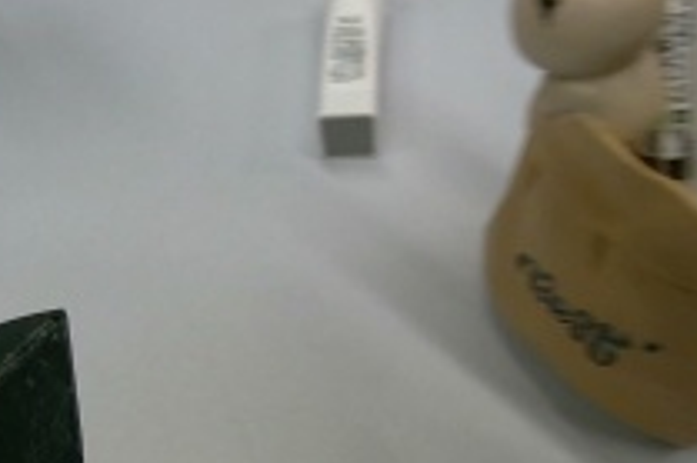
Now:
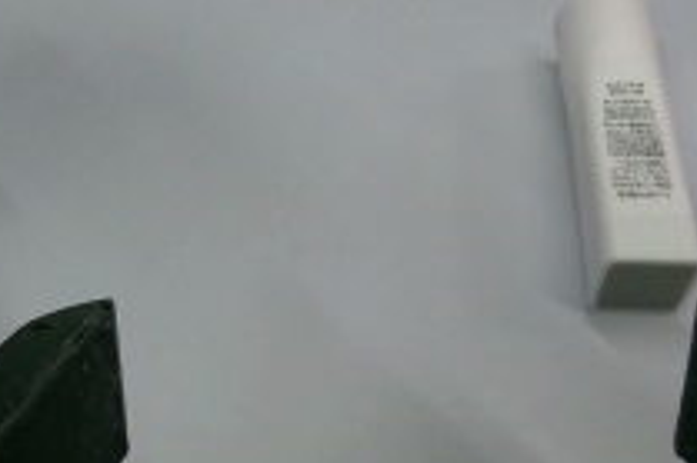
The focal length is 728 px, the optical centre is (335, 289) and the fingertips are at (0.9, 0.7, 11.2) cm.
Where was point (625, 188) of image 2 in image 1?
[336, 76]
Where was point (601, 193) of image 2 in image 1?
[321, 80]
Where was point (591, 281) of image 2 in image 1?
[318, 136]
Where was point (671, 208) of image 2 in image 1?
[362, 86]
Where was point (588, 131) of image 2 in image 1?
[324, 47]
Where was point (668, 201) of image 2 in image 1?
[361, 83]
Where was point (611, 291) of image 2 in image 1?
[329, 140]
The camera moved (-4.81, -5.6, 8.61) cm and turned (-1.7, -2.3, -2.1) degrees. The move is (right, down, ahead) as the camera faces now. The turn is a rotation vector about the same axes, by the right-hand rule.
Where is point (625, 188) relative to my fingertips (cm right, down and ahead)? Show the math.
Same point in image 1: (336, 76)
Lens distortion: small
With the camera's turn undone = (336, 76) rotated by (1.7, 2.3, 2.1) degrees = (374, 53)
Parallax in x = 374 - 625 = -251 px
Pixels from centre = 374 - 335 = 39 px
Depth = (focal length * move right - pixels from centre * move ahead) / parallax = (728 * (-4.81) - 39 * 8.61) / (-251) = (-3501.68 - 335.79) / (-251) = -3837.47 / (-251) = 15.3 cm
Right of the camera = (x - centre x) * depth / focal length = (625 - 335) * 15.3 / 728 = 6.1 cm
Down from the camera = (y - centre y) * depth / focal length = (188 - 289) * 15.3 / 728 = -2.1 cm
Offset = (right, down, depth) - fingertips = (6.1, -2.1, 15.3) - (0.9, 0.7, 11.2) = (5.2, -2.8, 4.1) cm
Between the fingers? no
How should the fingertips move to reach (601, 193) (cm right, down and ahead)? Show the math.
Same point in image 1: (321, 80)
Lens distortion: small
With the camera's turn undone = (321, 80) rotated by (1.7, 2.3, 2.1) degrees = (358, 57)
Parallax in x = 358 - 601 = -243 px
Pixels from centre = 358 - 335 = 23 px
Depth = (focal length * move right - pixels from centre * move ahead) / parallax = (728 * (-4.81) - 23 * 8.61) / (-243) = (-3501.68 - 198.03) / (-243) = -3699.71 / (-243) = 15.2 cm
Right of the camera = (x - centre x) * depth / focal length = (601 - 335) * 15.2 / 728 = 5.6 cm
Down from the camera = (y - centre y) * depth / focal length = (193 - 289) * 15.2 / 728 = -2.0 cm
Offset = (right, down, depth) - fingertips = (5.6, -2.0, 15.2) - (0.9, 0.7, 11.2) = (4.7, -2.7, 4.0) cm
Between the fingers? no
